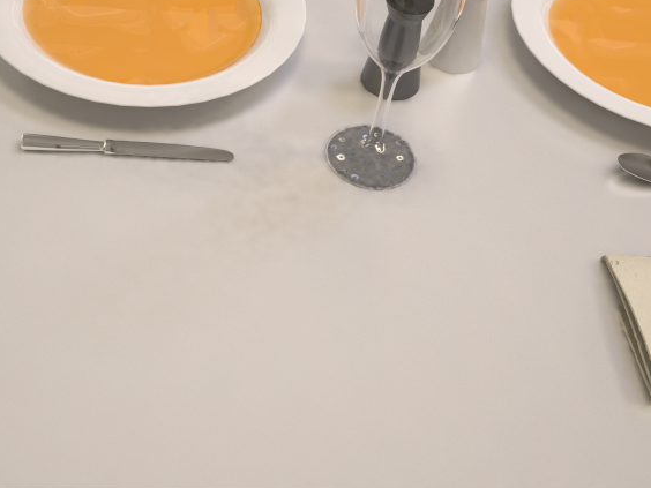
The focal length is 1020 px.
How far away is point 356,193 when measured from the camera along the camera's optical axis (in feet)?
2.94

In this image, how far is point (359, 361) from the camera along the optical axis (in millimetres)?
782

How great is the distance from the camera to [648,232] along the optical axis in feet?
3.00

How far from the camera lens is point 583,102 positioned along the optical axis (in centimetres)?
102

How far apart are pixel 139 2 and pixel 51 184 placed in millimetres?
244

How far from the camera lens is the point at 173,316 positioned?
2.57ft

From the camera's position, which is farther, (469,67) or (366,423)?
(469,67)

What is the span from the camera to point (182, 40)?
97 cm

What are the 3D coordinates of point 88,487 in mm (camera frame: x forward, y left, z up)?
(685, 157, -161)

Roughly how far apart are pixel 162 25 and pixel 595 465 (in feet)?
1.84

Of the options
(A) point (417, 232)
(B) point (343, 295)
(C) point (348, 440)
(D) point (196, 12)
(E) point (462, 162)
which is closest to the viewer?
(C) point (348, 440)

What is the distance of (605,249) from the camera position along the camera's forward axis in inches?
35.2

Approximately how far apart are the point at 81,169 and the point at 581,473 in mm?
468

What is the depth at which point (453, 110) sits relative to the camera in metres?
0.99

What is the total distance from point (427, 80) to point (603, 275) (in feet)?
0.88

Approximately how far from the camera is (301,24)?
0.99 m

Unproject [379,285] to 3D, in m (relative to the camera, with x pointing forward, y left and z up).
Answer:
(0.83, -0.04, -0.03)

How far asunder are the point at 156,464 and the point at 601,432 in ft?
1.07

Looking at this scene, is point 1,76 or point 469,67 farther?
point 469,67

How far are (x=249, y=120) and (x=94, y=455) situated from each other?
0.36m

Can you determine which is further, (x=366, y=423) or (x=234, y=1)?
(x=234, y=1)

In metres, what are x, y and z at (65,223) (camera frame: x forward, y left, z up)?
(0.83, 0.21, 0.02)

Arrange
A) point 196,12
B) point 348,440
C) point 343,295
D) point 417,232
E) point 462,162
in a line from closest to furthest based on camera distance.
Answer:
point 348,440
point 343,295
point 417,232
point 462,162
point 196,12
